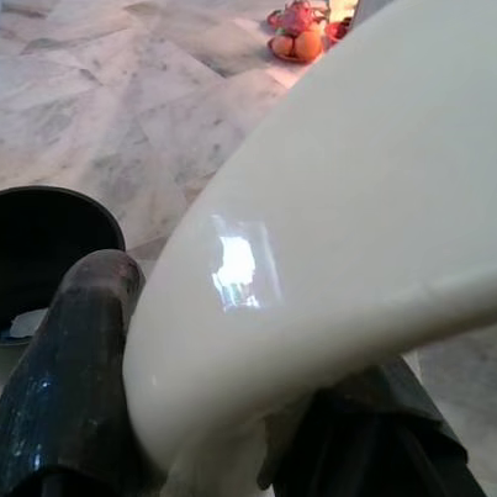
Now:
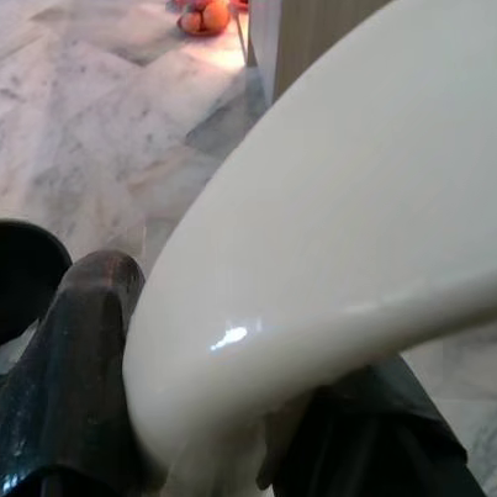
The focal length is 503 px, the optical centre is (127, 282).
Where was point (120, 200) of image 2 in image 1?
[174, 200]
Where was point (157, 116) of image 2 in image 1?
[228, 128]
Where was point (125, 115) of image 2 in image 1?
[196, 120]
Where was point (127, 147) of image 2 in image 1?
[192, 151]
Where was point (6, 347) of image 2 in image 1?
[33, 314]
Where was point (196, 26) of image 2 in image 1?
[286, 50]
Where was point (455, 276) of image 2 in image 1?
on the gripper
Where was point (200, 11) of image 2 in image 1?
[293, 37]
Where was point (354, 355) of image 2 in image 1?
on the gripper
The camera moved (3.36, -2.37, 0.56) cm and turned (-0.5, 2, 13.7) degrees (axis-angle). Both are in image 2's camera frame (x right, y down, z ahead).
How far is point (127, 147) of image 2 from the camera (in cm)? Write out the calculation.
In image 1: (192, 151)
Lens distortion: small
Without the rotation = (192, 151) rotated by (0.5, -2, -13.7) degrees = (141, 137)
Parallax in x = 141 - 127 = 14 px
Pixels from centre = 141 - 127 = 14 px
Depth = (focal length × move right - pixels from centre × move ahead) / parallax = (503 × 3.36 - 14 × 0.56) / 14 = (1690.08 - 7.84) / 14 = 1682.24 / 14 = 120.2 cm
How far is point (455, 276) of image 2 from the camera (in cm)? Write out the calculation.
In image 1: it moves with the camera, so can't triangulate
Estimated depth ≈ 5.4 cm
